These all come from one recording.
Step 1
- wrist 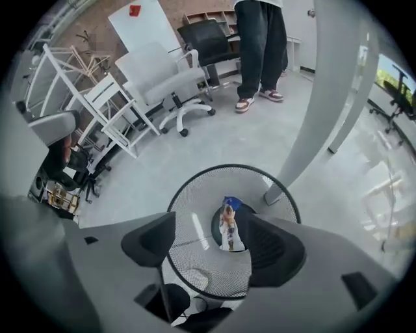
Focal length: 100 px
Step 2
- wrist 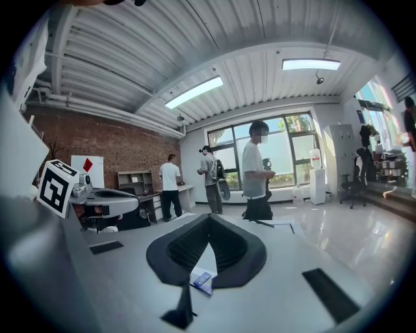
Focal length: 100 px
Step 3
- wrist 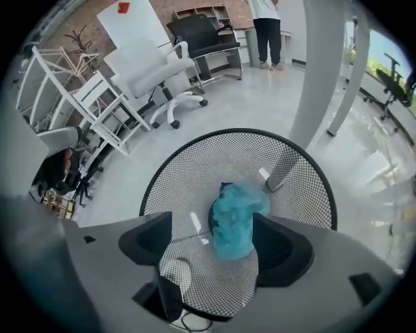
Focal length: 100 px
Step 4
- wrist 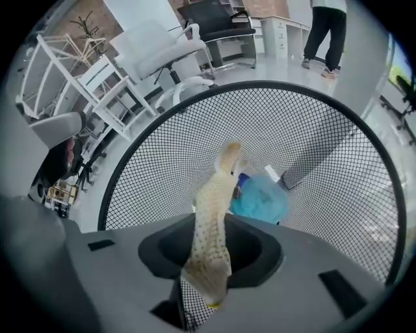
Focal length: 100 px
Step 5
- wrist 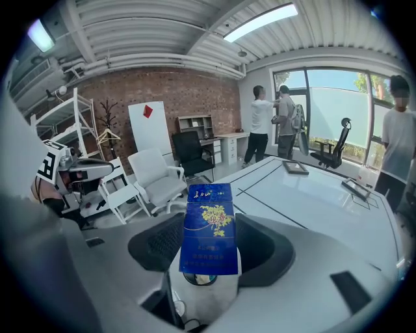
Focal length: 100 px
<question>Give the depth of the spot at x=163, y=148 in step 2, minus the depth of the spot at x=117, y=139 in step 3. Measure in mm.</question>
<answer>2092</answer>
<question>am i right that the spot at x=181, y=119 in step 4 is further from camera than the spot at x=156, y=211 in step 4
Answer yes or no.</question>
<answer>Yes.</answer>
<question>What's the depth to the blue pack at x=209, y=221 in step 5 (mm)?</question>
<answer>97</answer>
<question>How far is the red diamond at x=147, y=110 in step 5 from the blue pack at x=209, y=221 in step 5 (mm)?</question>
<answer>1668</answer>
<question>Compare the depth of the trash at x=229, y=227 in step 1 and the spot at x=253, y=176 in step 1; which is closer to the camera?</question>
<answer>spot at x=253, y=176 in step 1</answer>
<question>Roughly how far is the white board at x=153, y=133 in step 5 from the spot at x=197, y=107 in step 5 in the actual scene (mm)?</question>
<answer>1433</answer>
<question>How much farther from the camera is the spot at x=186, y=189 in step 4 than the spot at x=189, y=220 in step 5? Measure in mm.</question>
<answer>264</answer>
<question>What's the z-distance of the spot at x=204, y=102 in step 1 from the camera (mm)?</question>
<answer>976</answer>
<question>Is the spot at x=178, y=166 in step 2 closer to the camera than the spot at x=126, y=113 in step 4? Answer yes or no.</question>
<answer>No.</answer>
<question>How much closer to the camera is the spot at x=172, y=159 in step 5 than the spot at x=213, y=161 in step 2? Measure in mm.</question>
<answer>463</answer>
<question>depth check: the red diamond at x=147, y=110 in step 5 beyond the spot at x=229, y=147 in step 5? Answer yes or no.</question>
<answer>No.</answer>
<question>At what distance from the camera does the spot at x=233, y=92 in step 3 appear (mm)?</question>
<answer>763</answer>
